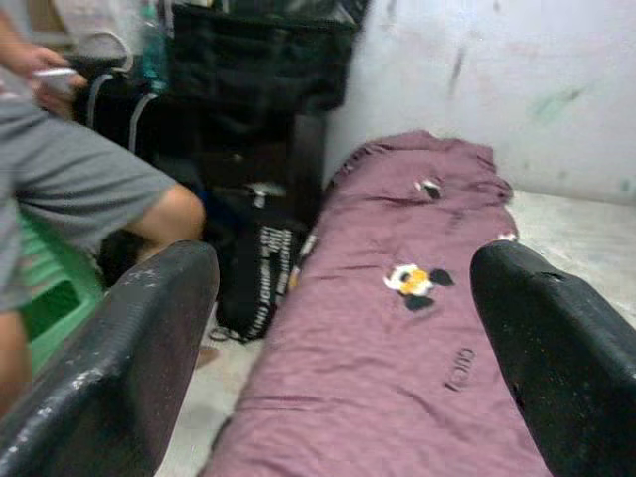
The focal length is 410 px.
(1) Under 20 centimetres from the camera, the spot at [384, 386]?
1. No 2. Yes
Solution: 1
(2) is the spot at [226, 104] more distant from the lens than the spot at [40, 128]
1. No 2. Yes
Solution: 2
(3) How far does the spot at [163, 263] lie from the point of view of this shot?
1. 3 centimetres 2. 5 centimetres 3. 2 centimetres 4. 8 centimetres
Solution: 4
